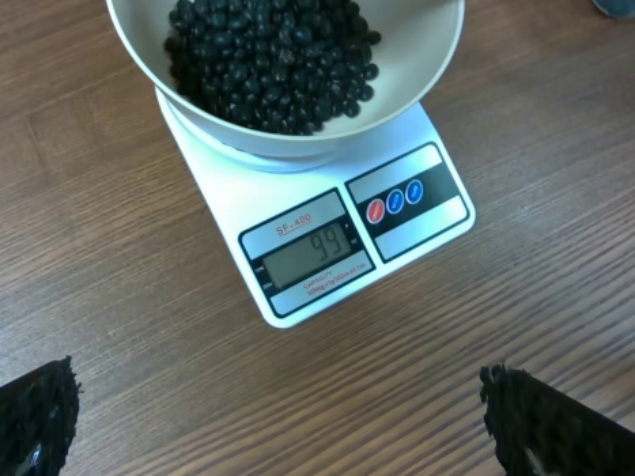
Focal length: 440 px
How much distance separates the camera from the display at (320,249)? Answer in inches. Number only.
10.5
What is the current distance between the fingertips and the white kitchen scale at (328,219)? Answer in inches. Number only.
7.0
With depth held fixed, what translation aligns the gripper with the bowl at (414,12)? Answer in inches.
right by 2.7, up by 2.9
Quick check: fingertips to the bowl at (414,12), along the approach axis, how far? Answer in inches. Number only.
8.0
Is the target, the display at (320,249), left or right of where the fingers are?
right
